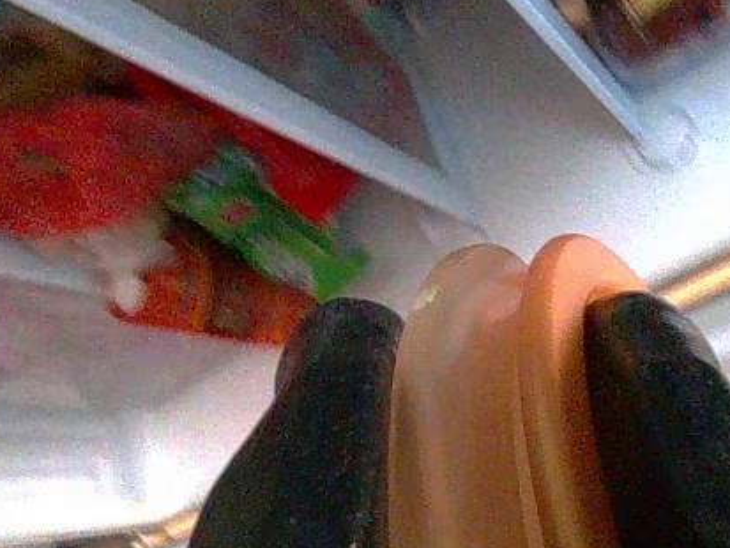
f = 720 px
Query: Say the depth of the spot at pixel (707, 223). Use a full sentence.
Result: The distance from the camera to the spot at pixel (707, 223) is 50.0 cm.
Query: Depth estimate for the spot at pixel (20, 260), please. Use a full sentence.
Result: The camera sees the spot at pixel (20, 260) at a depth of 49.2 cm.
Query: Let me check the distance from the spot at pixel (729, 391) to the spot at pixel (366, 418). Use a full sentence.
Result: From the spot at pixel (729, 391) to the spot at pixel (366, 418) it is 3.6 cm.
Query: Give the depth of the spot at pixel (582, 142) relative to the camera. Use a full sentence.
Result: The range from the camera to the spot at pixel (582, 142) is 55.5 cm.
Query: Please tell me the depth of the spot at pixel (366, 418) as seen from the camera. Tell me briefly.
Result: The depth of the spot at pixel (366, 418) is 7.1 cm.
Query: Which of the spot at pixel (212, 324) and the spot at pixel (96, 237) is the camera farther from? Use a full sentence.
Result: Comparing how far the spot at pixel (212, 324) and the spot at pixel (96, 237) are from the camera, the farther is the spot at pixel (212, 324).
